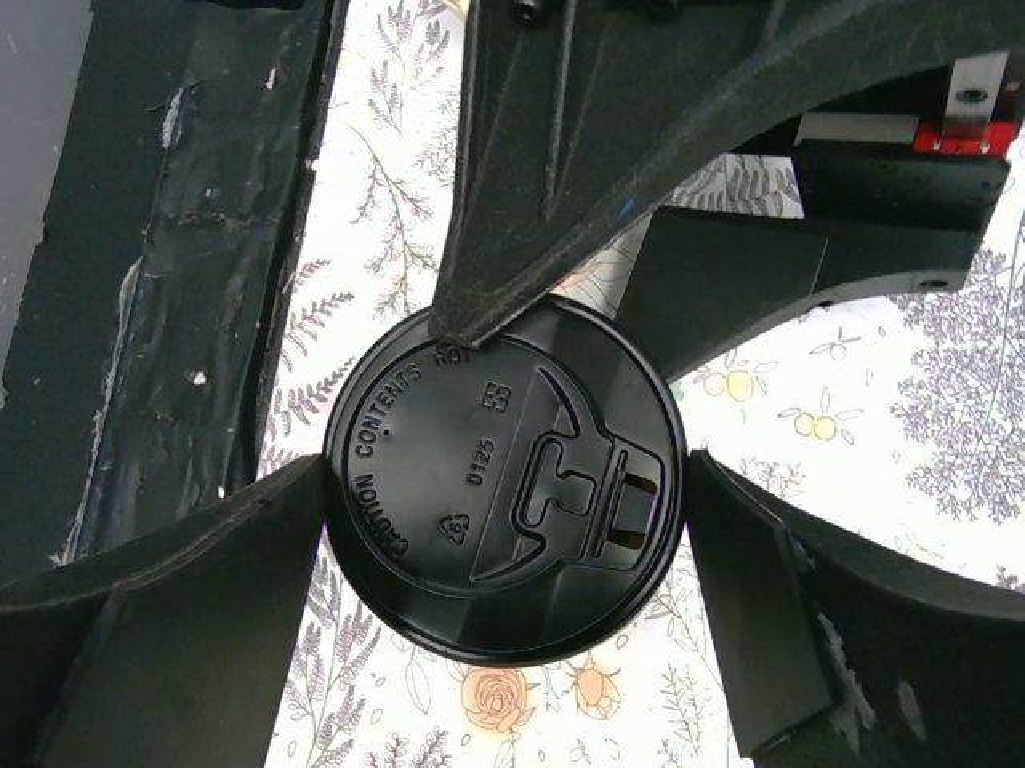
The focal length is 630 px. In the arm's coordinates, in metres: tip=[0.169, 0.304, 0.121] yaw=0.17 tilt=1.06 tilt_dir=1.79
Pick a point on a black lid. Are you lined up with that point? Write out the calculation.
Black lid: at (506, 516)
Going straight down, the gripper lands at: (507, 471)
Error right in the image ≈ 0.000 m
Error up in the image ≈ -0.010 m
Image right, in the arm's axes = (cos(yaw), sin(yaw)) = (cos(0.17), sin(0.17)) = (0.986, 0.169)
Image up, in the arm's axes = (-sin(yaw), cos(yaw)) = (-0.169, 0.986)
Move = error right × image right + error up × image up = 0.000 × (0.986, 0.169) + (-0.010) × (-0.169, 0.986) = (0.002, -0.010) m
Goal = tip + move = (0.169, 0.304) + (0.002, -0.010) = (0.171, 0.294) m
Distance to move = √(0.002² + (-0.010)²) = 0.010 m
Lined up (within 0.02 m)? 0.010 < 0.02, so yes
